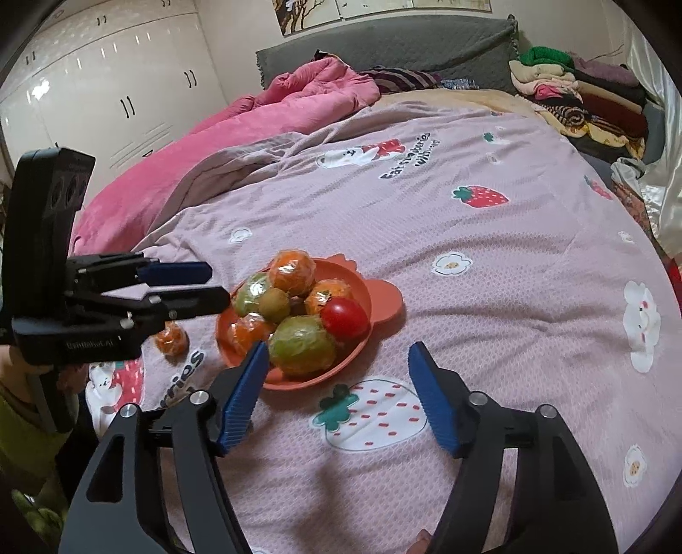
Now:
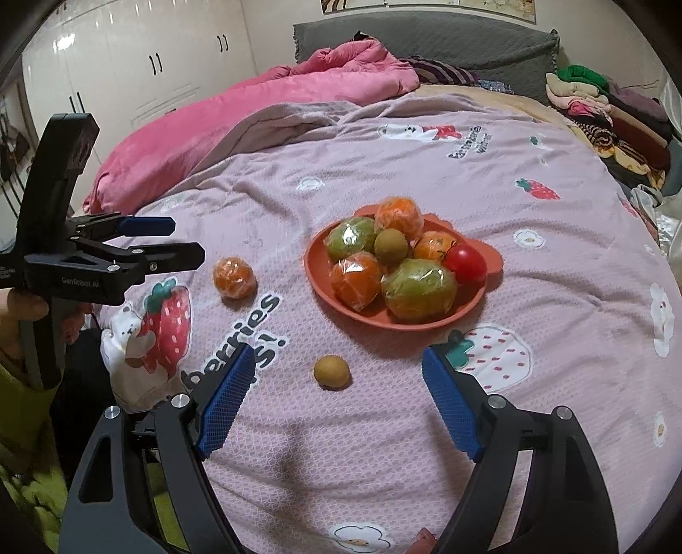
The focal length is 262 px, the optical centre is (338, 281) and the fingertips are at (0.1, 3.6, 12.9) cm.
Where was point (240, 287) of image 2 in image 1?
[171, 347]
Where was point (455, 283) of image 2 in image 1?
[328, 341]
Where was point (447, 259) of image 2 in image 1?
[322, 315]
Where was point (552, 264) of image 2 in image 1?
[476, 292]
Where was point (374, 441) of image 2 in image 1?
[257, 484]
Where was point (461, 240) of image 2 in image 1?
[356, 284]
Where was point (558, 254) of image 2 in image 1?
[488, 276]
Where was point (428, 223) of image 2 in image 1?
[332, 268]
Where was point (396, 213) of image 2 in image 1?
[278, 271]
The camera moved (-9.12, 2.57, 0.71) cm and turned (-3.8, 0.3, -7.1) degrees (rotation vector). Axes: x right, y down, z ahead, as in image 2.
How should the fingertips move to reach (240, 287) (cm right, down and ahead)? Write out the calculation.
Same point in image 1: (171, 347)
Lens distortion: too large to triangulate
Depth by eye ~ 21.7 cm
Right of the camera ~ -8.5 cm
Down from the camera ~ 0.6 cm
From the fingertips = (right, down, depth) - fingertips = (-8.5, 0.6, 21.7) - (0.1, 3.6, 12.9) = (-8.6, -3.0, 8.8) cm
If I closed now, would that point be between the fingertips? no
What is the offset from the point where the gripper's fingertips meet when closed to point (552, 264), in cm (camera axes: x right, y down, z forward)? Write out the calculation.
Same point in image 1: (476, 292)
Lens distortion: too large to triangulate
Depth by eye ~ 18.2 cm
Right of the camera ~ 19.8 cm
Down from the camera ~ -1.5 cm
From the fingertips = (right, down, depth) - fingertips = (19.8, -1.5, 18.2) - (0.1, 3.6, 12.9) = (19.7, -5.1, 5.3) cm
If I closed now, would that point be between the fingertips? no
